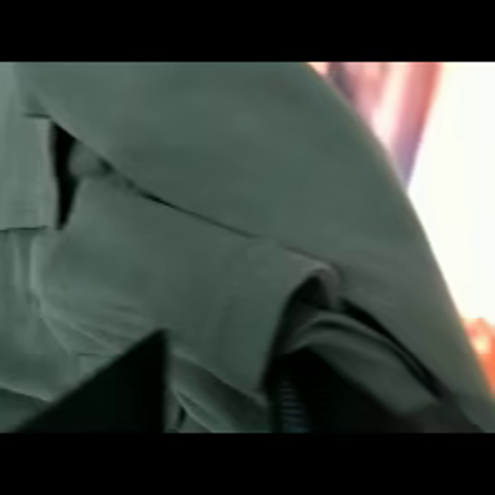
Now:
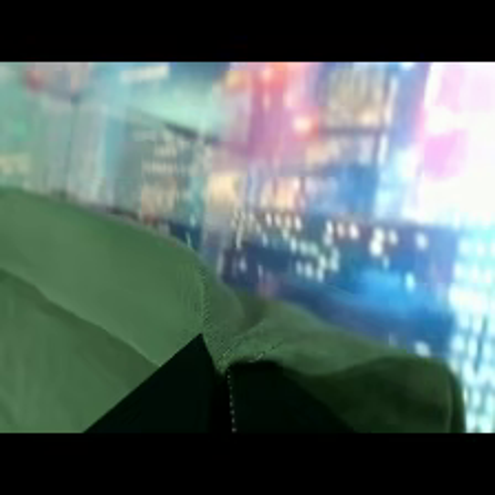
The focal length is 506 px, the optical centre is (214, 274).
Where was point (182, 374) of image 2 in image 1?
on the gripper
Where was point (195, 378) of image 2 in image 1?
on the gripper
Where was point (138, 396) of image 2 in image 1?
on the gripper
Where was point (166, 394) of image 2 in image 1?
on the gripper
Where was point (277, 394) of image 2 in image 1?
on the gripper
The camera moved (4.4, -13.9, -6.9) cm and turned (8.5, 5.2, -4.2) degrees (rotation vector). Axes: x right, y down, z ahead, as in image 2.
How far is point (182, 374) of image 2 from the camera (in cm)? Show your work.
Same point in image 1: it moves with the camera, so can't triangulate
Depth by eye: about 15.1 cm
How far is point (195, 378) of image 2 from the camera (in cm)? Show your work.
Same point in image 1: it moves with the camera, so can't triangulate
Depth by eye: about 14.8 cm
